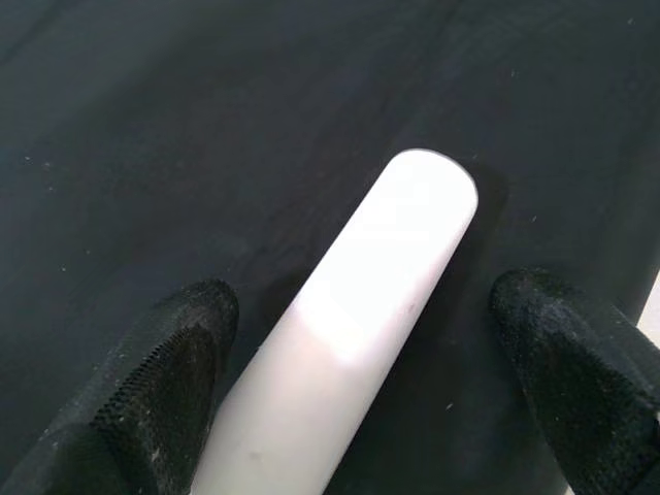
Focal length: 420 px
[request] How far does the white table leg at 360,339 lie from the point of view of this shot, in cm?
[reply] Depth: 9.1 cm.
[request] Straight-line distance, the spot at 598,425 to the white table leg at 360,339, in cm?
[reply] 4.5 cm
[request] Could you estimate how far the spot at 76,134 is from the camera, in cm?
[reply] The spot at 76,134 sits about 15.6 cm away.
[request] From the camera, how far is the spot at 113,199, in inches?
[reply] Estimated at 5.6 in.
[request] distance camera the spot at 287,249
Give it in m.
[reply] That's 0.128 m.
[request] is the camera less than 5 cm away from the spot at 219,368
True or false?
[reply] False
